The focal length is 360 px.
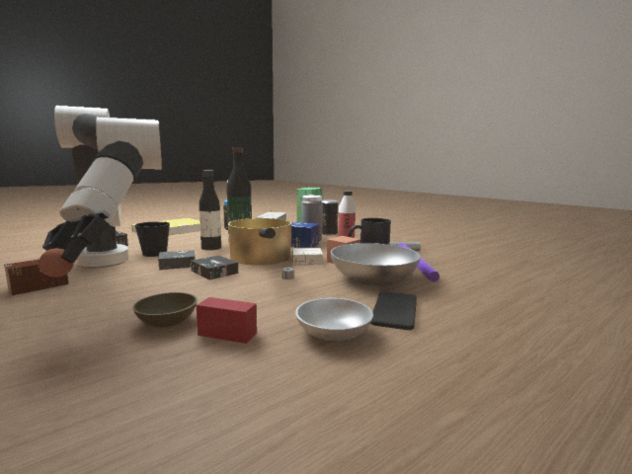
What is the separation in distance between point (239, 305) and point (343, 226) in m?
0.68

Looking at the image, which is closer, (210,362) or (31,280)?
(210,362)

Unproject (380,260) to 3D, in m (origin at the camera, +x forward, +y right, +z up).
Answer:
(0.895, 0.159, -0.057)

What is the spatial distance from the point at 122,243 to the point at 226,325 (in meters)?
0.74

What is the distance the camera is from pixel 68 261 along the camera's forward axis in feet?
1.63

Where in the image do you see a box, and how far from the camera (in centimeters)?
(307, 256), 92.7 centimeters

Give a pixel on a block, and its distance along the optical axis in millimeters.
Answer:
[226, 319], 529 millimeters

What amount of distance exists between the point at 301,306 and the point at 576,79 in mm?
2624

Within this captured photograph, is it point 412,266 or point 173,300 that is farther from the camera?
point 412,266

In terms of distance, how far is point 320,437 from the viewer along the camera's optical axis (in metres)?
0.35

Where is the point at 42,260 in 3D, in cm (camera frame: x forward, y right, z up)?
(48.6, -36.5, -3.1)

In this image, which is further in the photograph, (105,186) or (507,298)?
(507,298)

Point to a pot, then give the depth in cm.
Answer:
(257, 246), 91.4 cm

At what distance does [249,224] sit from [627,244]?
1.25 metres

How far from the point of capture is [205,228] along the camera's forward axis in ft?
3.47

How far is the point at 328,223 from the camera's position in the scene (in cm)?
129.7

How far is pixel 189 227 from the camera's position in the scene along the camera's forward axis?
4.353 feet

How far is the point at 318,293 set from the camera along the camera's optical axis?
730 millimetres

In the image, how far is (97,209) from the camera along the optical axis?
540 mm

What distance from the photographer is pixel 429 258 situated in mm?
1013
